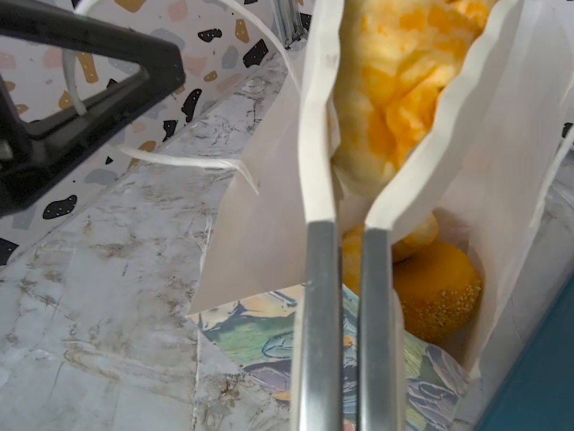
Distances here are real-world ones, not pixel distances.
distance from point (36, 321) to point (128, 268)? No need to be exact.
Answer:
approx. 11 cm
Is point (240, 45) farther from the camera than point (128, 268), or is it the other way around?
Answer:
point (240, 45)
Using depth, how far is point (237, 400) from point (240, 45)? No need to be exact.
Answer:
approx. 57 cm
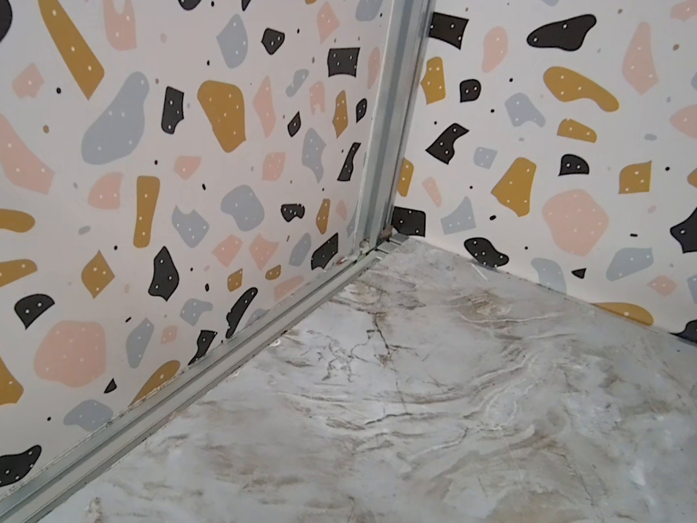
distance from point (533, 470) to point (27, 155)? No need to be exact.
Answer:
approx. 37 cm
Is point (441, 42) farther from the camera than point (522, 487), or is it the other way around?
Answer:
point (441, 42)
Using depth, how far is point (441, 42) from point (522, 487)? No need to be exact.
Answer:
approx. 42 cm
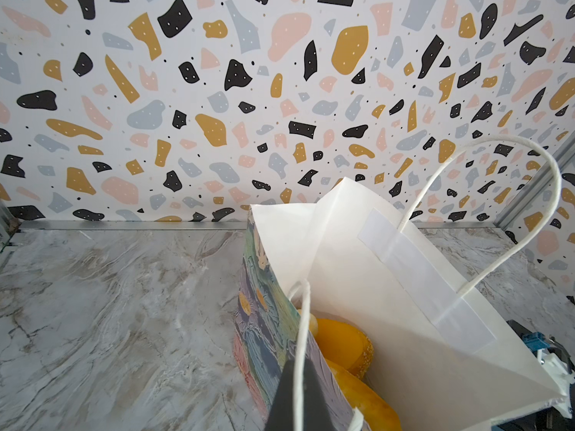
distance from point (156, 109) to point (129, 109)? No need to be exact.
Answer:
approx. 4 cm
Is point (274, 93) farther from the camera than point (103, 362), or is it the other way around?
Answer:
point (274, 93)
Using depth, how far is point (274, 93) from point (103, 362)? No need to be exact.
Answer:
approx. 45 cm
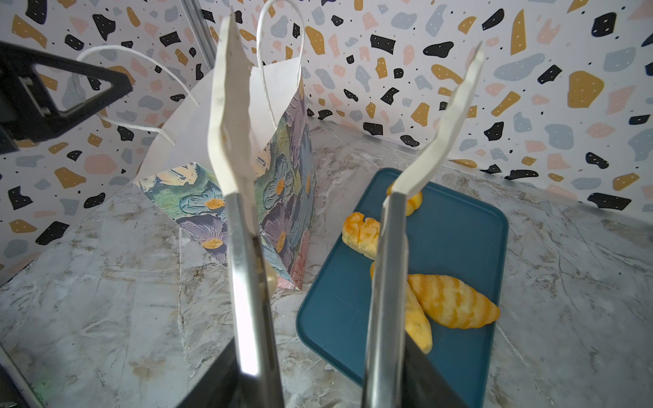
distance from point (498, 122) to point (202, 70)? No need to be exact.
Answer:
approx. 81 cm
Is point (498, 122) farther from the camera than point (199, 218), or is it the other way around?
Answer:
point (498, 122)
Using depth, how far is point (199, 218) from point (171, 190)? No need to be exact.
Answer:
approx. 5 cm
